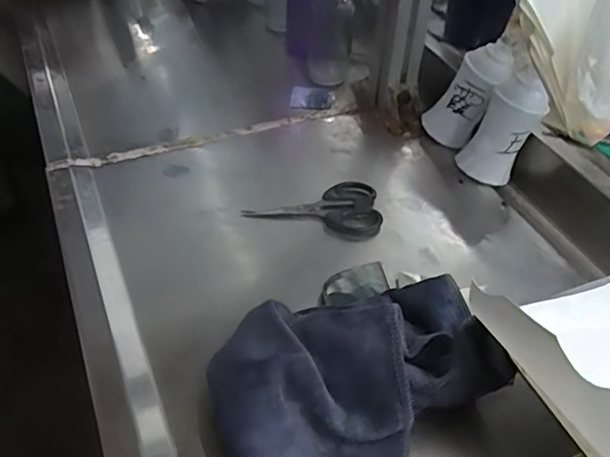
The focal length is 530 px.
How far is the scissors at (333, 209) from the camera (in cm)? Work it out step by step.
Edge pixels: (242, 210), (372, 237)
Actual size parallel to the image plane ≈ 13.2 cm
Size in pixels = √((372 − 242)² + (237 − 210)²) = 133 px
Distance from the camera = focal length × actual size / size in pixels = 530 × 13.2 / 133 = 52.6 cm
